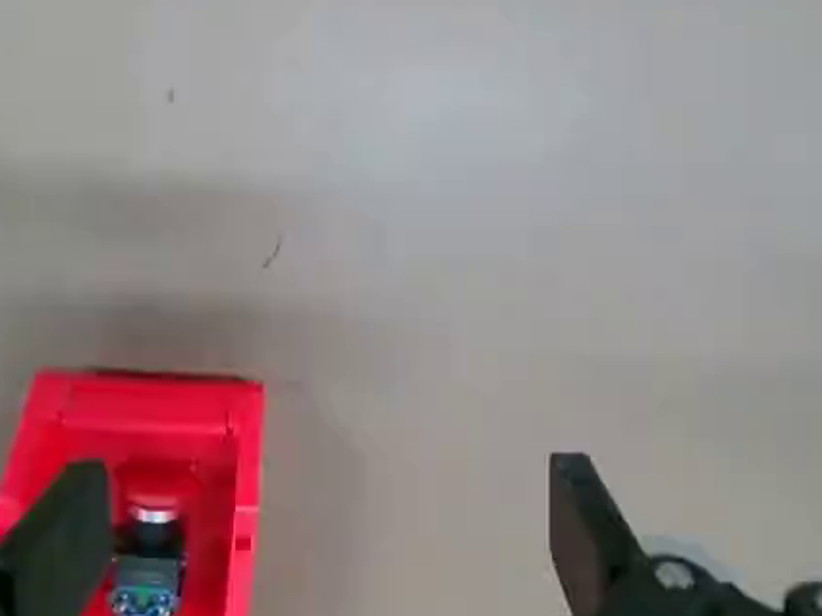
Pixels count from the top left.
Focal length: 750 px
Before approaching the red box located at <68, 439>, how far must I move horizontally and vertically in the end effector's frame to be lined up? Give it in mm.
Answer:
left: 144, down: 88
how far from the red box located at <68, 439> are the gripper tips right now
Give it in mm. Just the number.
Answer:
263
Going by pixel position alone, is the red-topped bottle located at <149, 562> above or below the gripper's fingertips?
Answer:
below
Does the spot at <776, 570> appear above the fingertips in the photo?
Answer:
no
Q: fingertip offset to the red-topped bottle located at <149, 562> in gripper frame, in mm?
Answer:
left: 113, down: 166, forward: 221
